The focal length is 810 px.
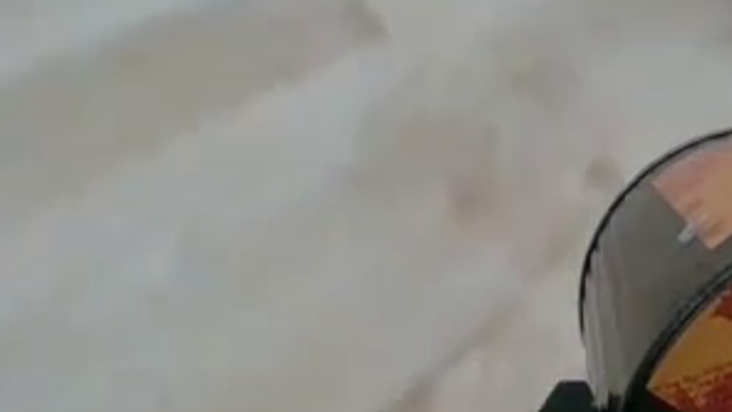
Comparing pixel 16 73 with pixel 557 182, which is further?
pixel 557 182

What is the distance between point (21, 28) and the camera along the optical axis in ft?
1.099

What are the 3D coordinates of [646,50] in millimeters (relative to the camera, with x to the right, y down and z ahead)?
(168, -94, 468)

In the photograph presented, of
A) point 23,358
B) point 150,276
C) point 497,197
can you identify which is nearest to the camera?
point 23,358

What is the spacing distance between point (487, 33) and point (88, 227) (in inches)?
8.57

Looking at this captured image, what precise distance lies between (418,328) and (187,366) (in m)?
0.100

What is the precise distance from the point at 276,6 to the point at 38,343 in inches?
6.87

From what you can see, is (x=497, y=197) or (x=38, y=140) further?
(x=497, y=197)

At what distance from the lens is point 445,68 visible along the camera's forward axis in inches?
16.00

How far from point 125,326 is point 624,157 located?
0.272 meters

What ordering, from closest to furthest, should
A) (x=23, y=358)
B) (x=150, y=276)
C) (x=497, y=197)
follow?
1. (x=23, y=358)
2. (x=150, y=276)
3. (x=497, y=197)

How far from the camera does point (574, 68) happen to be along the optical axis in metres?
0.441

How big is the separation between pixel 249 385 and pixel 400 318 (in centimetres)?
7.2

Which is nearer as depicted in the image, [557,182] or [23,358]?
[23,358]

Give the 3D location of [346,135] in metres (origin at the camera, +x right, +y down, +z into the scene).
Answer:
(-0.007, -0.031, 0.375)

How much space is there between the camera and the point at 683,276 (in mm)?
92

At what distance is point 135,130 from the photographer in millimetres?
340

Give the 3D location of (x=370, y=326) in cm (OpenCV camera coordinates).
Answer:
(0.3, 5.3, 35.3)

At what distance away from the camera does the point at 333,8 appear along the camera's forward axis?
0.391m

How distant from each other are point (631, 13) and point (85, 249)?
0.329 metres

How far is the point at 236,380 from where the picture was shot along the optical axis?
0.326m

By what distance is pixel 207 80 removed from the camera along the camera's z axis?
0.357m

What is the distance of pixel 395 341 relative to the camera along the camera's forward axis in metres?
0.355
